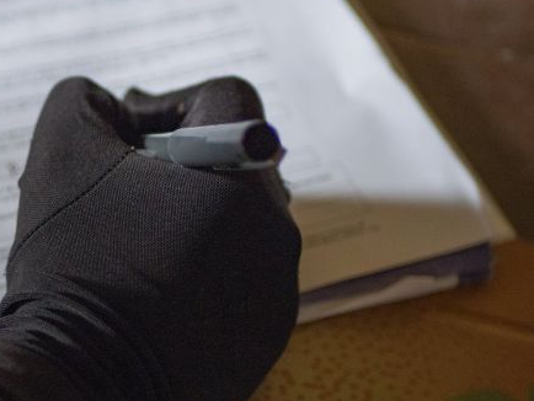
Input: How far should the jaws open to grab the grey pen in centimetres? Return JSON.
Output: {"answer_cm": 1.2}
